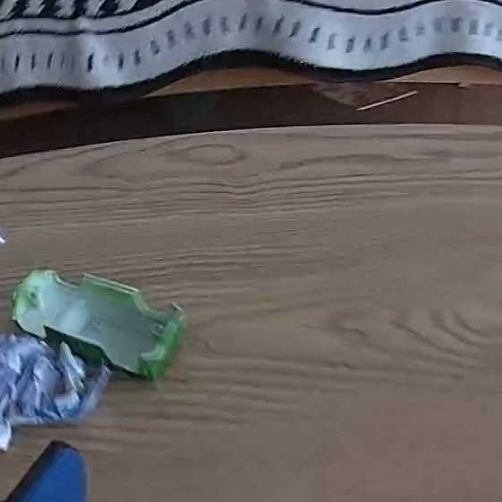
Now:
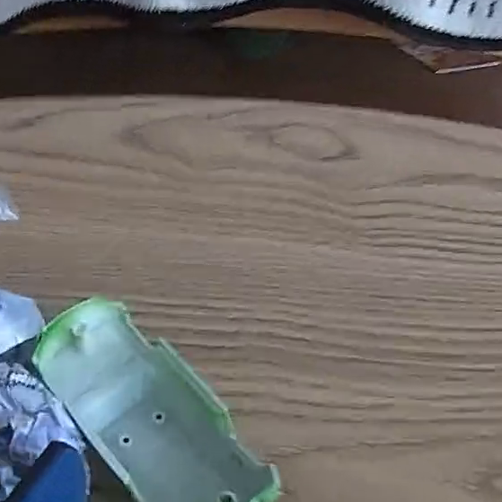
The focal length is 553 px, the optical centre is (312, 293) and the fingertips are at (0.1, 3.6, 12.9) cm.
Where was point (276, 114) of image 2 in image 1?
[191, 141]
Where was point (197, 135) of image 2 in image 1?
[134, 163]
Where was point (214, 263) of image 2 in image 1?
[149, 233]
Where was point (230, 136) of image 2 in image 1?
[157, 160]
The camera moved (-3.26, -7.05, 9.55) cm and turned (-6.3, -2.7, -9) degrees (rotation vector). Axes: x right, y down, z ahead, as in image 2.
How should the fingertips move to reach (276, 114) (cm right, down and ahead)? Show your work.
In image 1: (191, 141)
Lens distortion: too large to triangulate
Estimated depth ≈ 28.5 cm
Right of the camera ≈ -1.9 cm
Down from the camera ≈ -9.6 cm
From the fingertips = (right, down, depth) - fingertips = (-1.9, -9.6, 28.5) - (0.1, 3.6, 12.9) = (-2.0, -13.2, 15.6) cm
Between the fingers? no
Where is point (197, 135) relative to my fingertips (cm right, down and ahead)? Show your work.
In image 1: (134, 163)
Lens distortion: too large to triangulate
Estimated depth ≈ 26.9 cm
Right of the camera ≈ -5.9 cm
Down from the camera ≈ -8.1 cm
From the fingertips = (right, down, depth) - fingertips = (-5.9, -8.1, 26.9) - (0.1, 3.6, 12.9) = (-6.0, -11.7, 14.0) cm
Between the fingers? no
